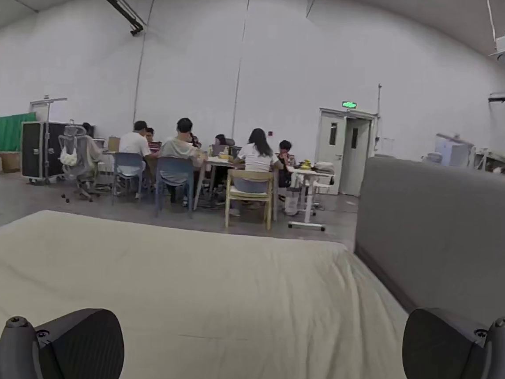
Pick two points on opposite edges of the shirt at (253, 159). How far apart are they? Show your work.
Real span ≈ 41.5 cm
Endpoints: (239, 152), (270, 167)
Apparent span = √((270 - 239)² + (167 - 152)²) = 34 px
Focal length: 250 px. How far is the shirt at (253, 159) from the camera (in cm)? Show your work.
Depth = focal length · real span / apparent span = 250 · 41.5 / 34 = 305.1 cm
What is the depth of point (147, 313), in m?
0.624
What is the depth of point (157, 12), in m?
5.072
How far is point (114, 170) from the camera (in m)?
3.223
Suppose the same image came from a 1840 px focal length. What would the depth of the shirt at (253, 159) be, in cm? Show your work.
Depth = focal length · real span / apparent span = 1840 · 41.5 / 34 = 2245.9 cm
